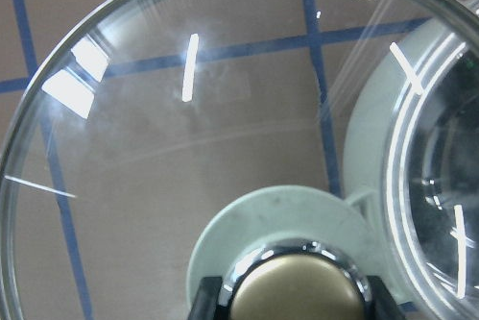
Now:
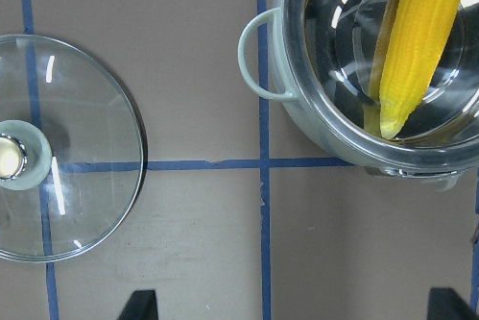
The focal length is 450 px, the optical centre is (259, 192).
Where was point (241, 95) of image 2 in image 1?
hidden
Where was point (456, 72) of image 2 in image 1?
out of view
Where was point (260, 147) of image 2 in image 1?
hidden
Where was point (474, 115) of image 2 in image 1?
out of view
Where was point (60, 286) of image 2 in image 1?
out of view
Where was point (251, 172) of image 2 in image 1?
out of view
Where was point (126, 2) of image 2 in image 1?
[165, 148]
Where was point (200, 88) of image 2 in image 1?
hidden
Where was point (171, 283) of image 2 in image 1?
out of view
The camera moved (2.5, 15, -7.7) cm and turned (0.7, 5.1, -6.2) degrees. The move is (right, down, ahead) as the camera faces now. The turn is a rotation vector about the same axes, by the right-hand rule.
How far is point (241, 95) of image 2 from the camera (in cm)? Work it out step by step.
In image 1: hidden, so can't triangulate
Estimated depth ≈ 47.4 cm
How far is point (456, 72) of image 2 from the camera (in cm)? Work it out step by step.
In image 1: out of view, so can't triangulate
Estimated depth ≈ 43.0 cm
